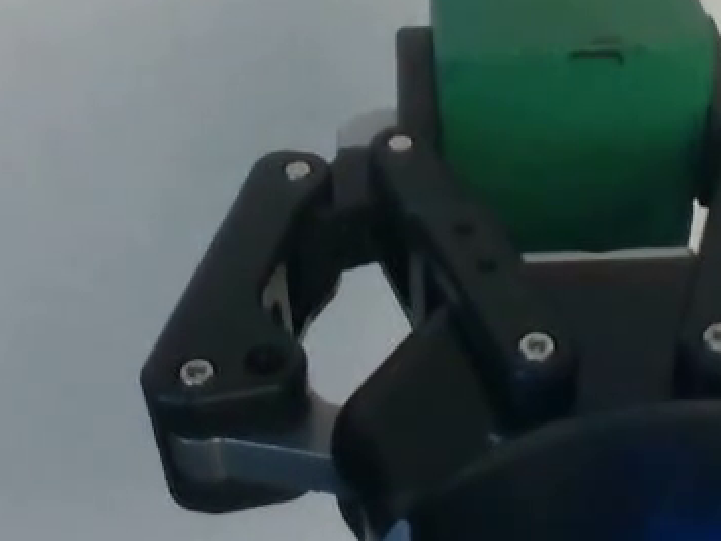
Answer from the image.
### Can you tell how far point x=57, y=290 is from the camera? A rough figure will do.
The depth is 51cm.

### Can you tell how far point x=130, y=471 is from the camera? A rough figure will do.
The depth is 58cm.

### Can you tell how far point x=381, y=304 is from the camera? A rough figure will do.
The depth is 51cm.

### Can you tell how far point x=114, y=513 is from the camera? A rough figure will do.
The depth is 60cm.

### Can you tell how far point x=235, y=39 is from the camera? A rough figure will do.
The depth is 44cm.

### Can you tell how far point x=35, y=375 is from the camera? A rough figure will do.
The depth is 54cm.

